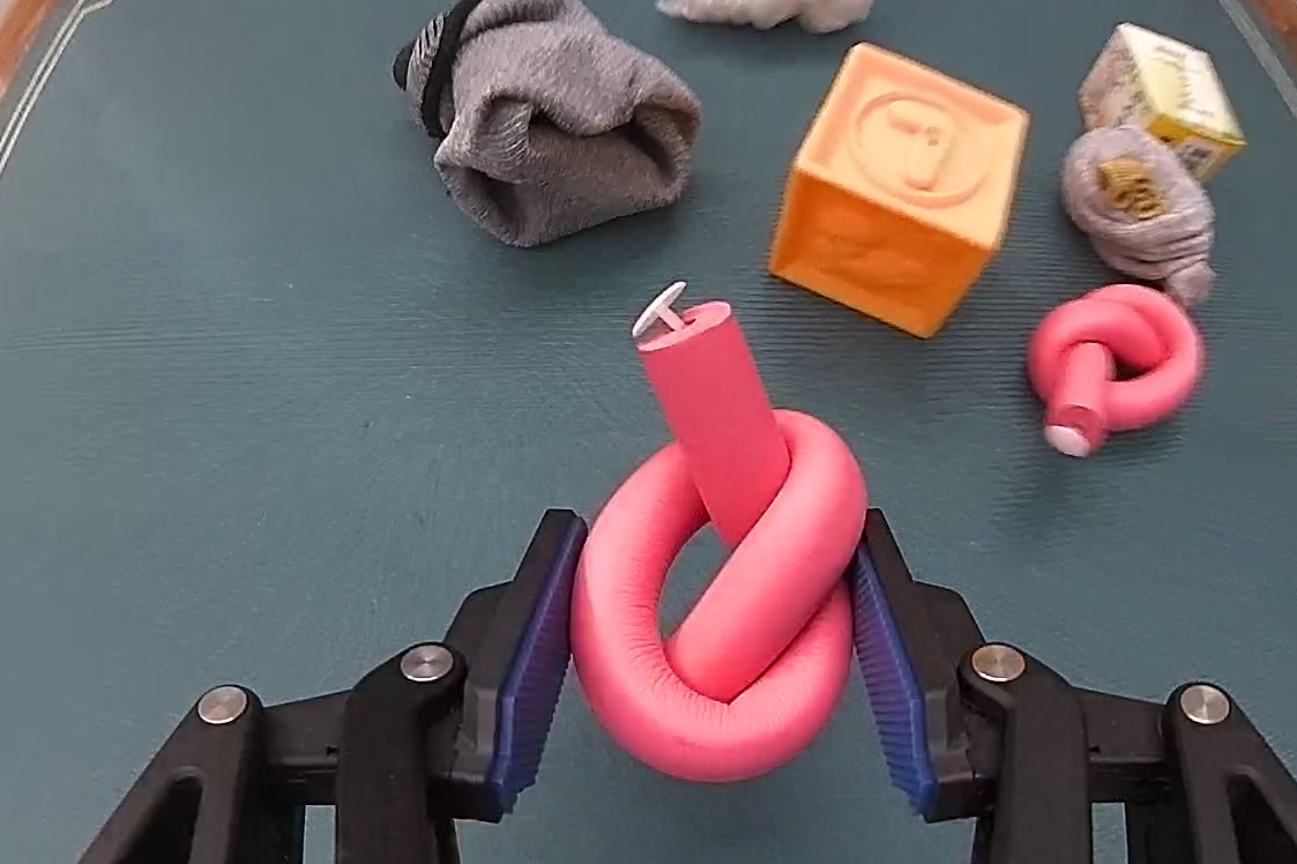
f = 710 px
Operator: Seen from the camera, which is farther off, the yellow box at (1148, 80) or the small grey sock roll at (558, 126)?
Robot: The yellow box
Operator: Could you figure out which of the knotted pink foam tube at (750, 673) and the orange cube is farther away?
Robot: The orange cube
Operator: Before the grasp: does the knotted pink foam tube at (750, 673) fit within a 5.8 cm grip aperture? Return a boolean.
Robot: True
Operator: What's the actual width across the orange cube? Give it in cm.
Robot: 5.5 cm
